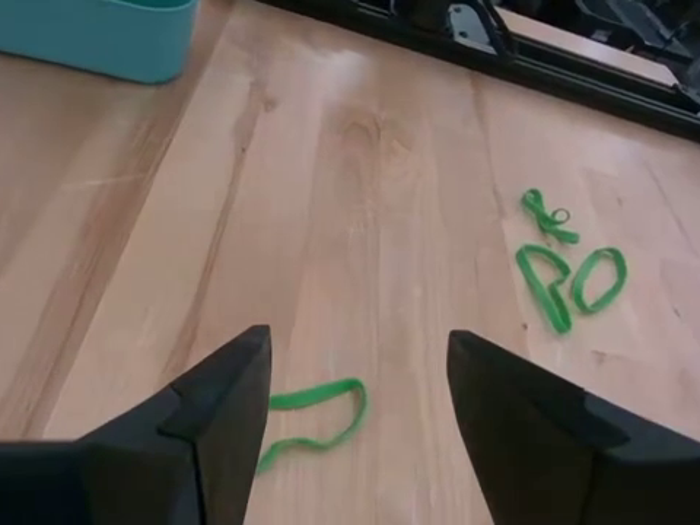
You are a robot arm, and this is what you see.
Which one's nearer, the spot at pixel (454, 50) or the spot at pixel (423, 321)?
a. the spot at pixel (454, 50)
b. the spot at pixel (423, 321)
=> b
Of the spot at pixel (531, 184) and the spot at pixel (559, 96), which sits deeper in the scene?
a. the spot at pixel (559, 96)
b. the spot at pixel (531, 184)
=> a
Quick one: depth of the spot at pixel (277, 226)?
a. 28 centimetres
b. 13 centimetres
=> a
What's the range from the camera to the spot at pixel (115, 362)?
a. 36 centimetres
b. 20 centimetres
=> b
From this vantage point, how far off is the spot at pixel (10, 150)?
a. 25 centimetres
b. 36 centimetres
=> a
